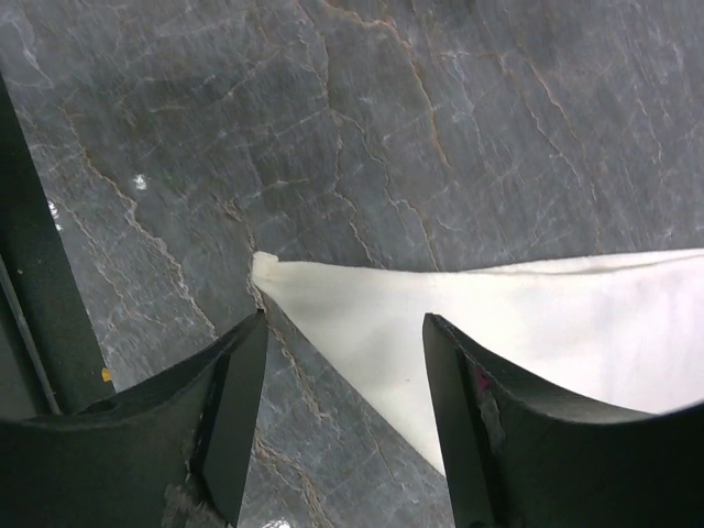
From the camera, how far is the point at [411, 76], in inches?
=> 9
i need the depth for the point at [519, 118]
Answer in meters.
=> 0.26
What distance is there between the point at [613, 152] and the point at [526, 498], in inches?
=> 12
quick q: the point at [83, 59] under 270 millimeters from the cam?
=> Yes
